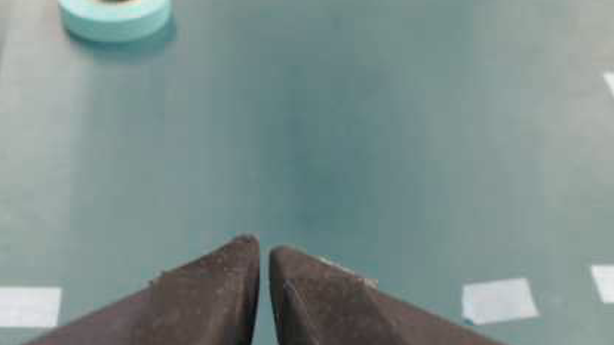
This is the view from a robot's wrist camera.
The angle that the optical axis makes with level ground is 42 deg.
